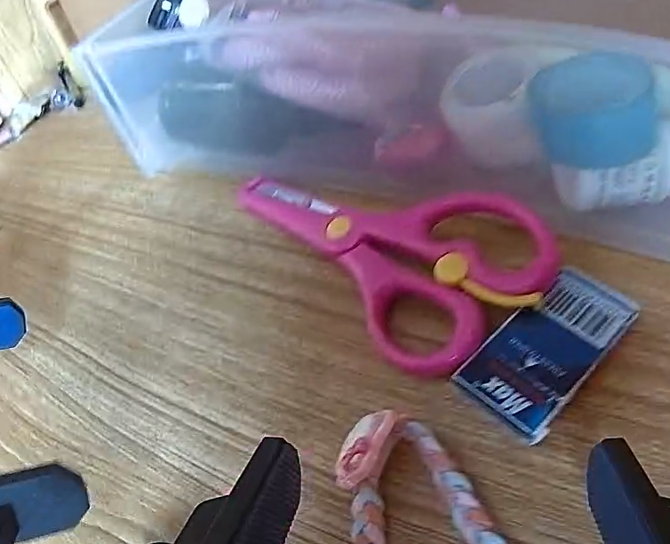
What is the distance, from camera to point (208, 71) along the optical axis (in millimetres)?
189

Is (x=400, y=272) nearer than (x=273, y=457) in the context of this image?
No

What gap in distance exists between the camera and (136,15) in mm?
230

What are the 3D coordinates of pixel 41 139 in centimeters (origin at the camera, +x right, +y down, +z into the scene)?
(-23.1, -10.3, 37.4)

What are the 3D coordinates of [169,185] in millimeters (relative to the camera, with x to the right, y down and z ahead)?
(-81, -42, 257)

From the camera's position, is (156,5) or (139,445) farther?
(156,5)

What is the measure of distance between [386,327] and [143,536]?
96 millimetres

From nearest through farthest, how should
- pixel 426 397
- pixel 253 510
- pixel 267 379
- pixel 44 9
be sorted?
pixel 253 510, pixel 426 397, pixel 267 379, pixel 44 9

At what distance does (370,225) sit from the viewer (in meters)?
0.177

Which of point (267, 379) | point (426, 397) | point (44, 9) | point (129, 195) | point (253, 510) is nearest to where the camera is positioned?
point (253, 510)

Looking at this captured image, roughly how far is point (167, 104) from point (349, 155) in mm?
88

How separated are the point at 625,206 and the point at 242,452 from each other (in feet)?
0.429

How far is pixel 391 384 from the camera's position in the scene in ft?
0.489

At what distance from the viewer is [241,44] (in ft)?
0.553

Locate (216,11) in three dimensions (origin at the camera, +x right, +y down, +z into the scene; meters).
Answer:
(-0.050, -0.100, 0.194)

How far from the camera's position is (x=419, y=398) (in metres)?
0.143

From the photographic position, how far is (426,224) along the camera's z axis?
0.558ft

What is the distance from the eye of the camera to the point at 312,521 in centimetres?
12.9

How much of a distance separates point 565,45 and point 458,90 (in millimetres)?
36

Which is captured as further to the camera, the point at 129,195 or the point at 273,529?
the point at 129,195

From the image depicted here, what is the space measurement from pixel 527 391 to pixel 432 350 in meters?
0.033

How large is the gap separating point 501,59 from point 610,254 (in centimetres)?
7.1

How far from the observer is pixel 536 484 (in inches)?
4.62
